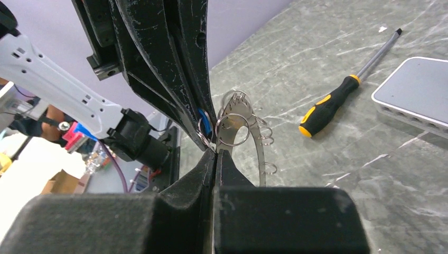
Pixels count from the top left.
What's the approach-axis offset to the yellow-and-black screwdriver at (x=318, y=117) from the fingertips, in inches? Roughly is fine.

In the gripper's forward direction, the gap from the tips to the yellow-and-black screwdriver at (x=318, y=117) measures 5 in.

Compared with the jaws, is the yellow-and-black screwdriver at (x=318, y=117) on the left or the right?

Aligning the TCP with the yellow-and-black screwdriver at (x=318, y=117) requires a shift to the right.

